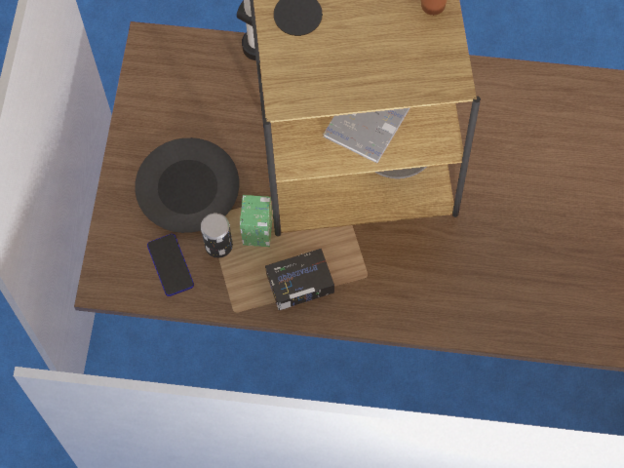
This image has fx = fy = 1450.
<question>teleop here, will the box at x=299, y=279 fit between the pads at 0.2 m open? (Y/N)</question>
<answer>Y</answer>
<question>gripper aperture needed for the can at x=216, y=235?</question>
<answer>Best guess: 0.06 m.</answer>
<question>Using depth, how far is the box at x=299, y=279 from the can at x=216, y=235?</question>
<answer>My estimate is 0.22 m.</answer>
<question>Planning a pinch grasp on the plate at x=186, y=183: how wide is it?</question>
<answer>Probably around 0.25 m.</answer>
